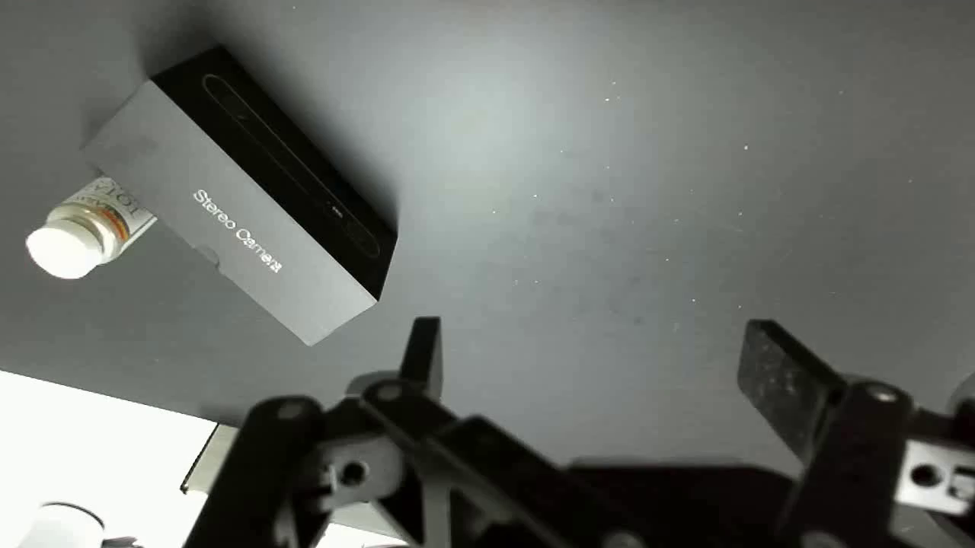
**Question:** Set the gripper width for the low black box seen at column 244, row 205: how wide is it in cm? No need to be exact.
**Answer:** Approximately 12 centimetres.

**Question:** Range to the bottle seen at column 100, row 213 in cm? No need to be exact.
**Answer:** Approximately 40 centimetres.

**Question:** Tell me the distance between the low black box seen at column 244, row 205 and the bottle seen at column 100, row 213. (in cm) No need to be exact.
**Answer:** Approximately 12 centimetres.

